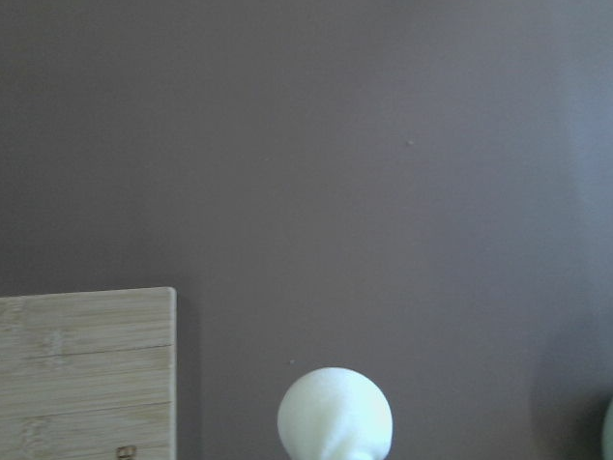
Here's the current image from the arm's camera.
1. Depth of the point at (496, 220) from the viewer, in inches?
12.9
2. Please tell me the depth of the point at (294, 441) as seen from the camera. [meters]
0.144
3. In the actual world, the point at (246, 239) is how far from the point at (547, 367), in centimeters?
22.7
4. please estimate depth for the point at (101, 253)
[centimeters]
27.5
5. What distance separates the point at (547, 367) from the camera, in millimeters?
312
